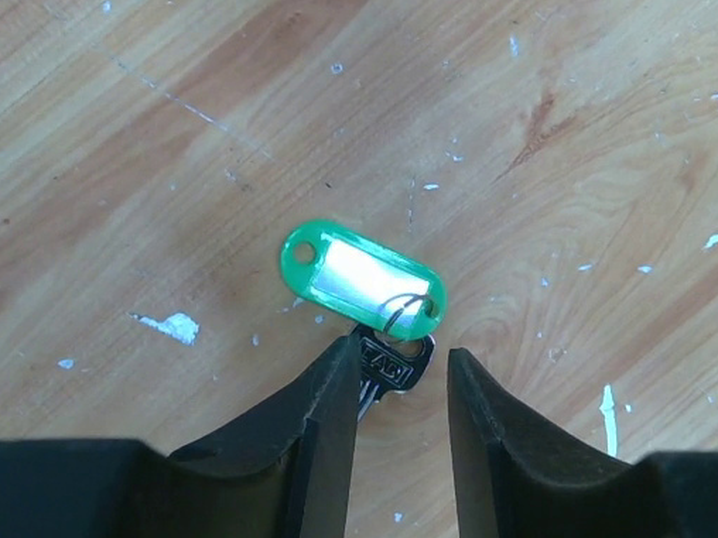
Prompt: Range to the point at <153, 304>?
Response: 14.9 centimeters

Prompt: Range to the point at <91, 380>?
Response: 14.9 centimeters

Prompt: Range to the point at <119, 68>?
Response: 14.1 centimeters

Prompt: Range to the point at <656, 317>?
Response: 17.0 centimeters

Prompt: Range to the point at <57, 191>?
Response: 14.3 centimeters

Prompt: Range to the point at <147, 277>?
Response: 14.8 centimeters

